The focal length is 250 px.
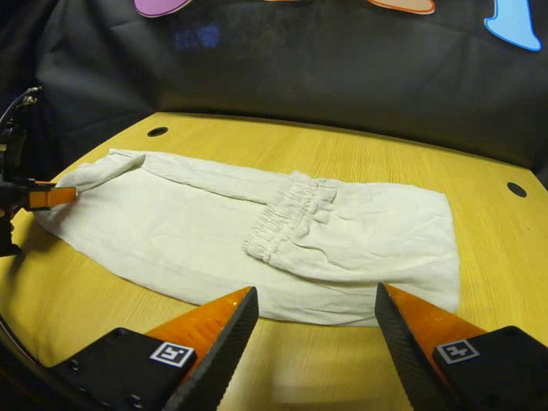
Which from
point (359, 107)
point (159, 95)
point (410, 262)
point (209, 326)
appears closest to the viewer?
point (209, 326)

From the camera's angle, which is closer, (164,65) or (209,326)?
(209,326)

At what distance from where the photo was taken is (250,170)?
15.48 inches

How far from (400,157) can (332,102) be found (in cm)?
20.5

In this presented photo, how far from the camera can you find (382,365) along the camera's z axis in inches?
6.37

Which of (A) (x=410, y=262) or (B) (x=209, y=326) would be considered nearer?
(B) (x=209, y=326)

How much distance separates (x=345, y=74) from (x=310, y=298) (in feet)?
1.567

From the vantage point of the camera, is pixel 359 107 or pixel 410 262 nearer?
pixel 410 262

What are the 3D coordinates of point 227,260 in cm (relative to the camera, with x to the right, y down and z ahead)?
(-5.3, 6.9, 26.6)

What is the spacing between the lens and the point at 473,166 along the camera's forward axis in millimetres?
414

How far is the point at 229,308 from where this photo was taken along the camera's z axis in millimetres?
124

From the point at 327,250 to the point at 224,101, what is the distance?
20.26 inches

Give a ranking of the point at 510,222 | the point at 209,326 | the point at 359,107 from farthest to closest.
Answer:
the point at 359,107, the point at 510,222, the point at 209,326

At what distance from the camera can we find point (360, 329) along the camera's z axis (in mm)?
196

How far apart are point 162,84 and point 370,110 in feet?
1.852

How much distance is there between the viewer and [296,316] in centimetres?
20.5

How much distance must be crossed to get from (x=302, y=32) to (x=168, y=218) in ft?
1.522

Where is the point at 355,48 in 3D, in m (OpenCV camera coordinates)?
(0.149, -0.358, 0.378)

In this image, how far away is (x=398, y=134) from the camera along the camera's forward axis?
50.1 centimetres

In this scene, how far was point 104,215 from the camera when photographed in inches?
12.72

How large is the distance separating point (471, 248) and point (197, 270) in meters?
0.351

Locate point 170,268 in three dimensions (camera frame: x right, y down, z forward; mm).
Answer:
(-120, 81, 256)

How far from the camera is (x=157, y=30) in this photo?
16.71 inches
